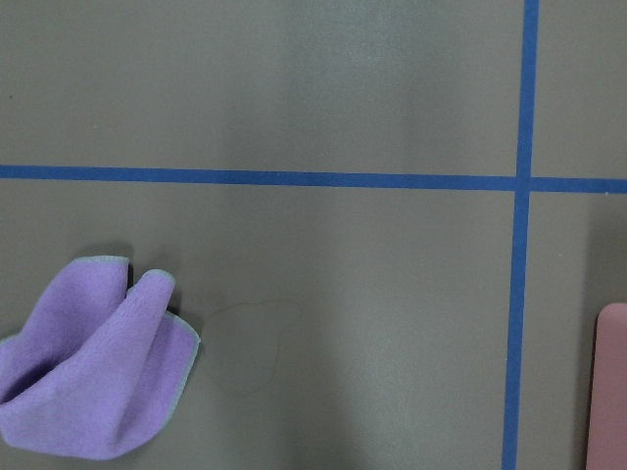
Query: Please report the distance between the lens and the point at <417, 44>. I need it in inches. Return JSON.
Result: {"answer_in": 12.5}
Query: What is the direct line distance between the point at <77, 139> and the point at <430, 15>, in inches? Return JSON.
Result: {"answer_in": 10.7}
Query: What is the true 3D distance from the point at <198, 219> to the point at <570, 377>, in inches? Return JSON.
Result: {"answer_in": 11.3}
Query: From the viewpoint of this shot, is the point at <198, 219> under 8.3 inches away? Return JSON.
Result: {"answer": false}
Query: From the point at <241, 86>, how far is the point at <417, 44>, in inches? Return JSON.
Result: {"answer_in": 5.1}
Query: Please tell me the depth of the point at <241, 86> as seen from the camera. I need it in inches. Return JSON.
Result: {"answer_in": 12.9}
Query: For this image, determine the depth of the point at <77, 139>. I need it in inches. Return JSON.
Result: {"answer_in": 13.4}
